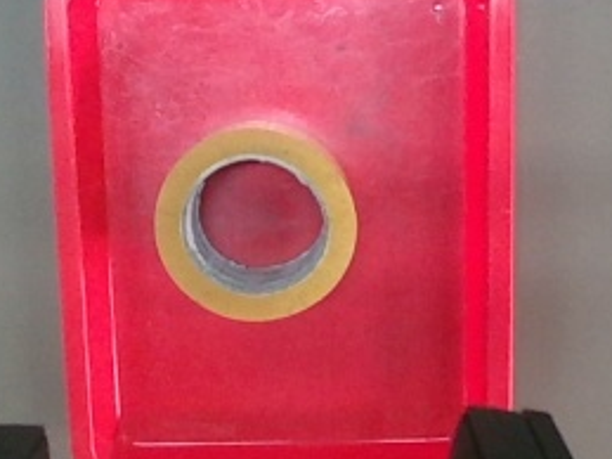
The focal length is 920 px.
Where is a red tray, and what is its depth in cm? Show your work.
Pixel: (284, 114)
Endpoints: (58, 222), (512, 215)
Size in the image = √((512 − 58)² + (222 − 215)²) = 454 px
Physical size ≈ 26.6 cm
Distance from the camera = focal length × physical size / size in the image = 920 × 26.6 / 454 = 53.9 cm
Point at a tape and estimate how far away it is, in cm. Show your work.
Pixel: (225, 287)
Endpoints: (154, 222), (355, 222)
Size in the image = 355 − 154 = 201 px
Physical size ≈ 11.3 cm
Distance from the camera = focal length × physical size / size in the image = 920 × 11.3 / 201 = 51.7 cm
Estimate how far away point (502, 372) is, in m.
0.550
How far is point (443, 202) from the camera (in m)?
0.561
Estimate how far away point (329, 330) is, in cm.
57.2
